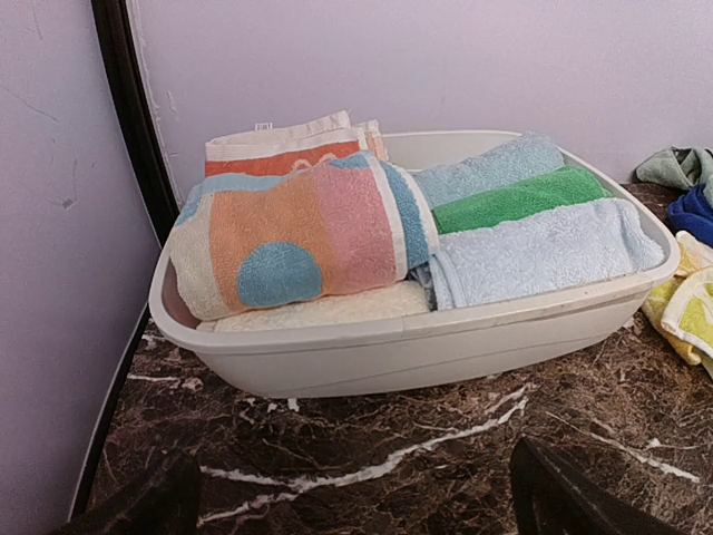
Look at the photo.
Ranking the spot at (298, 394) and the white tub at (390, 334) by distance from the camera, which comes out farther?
The spot at (298, 394), by depth.

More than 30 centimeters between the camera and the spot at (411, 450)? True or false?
False.

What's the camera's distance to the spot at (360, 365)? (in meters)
Depth: 0.186 meters.

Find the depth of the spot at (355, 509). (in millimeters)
About 169 millimeters.

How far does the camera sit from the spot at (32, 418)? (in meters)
0.190 meters.

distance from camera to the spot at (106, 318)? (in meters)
About 0.312 meters.

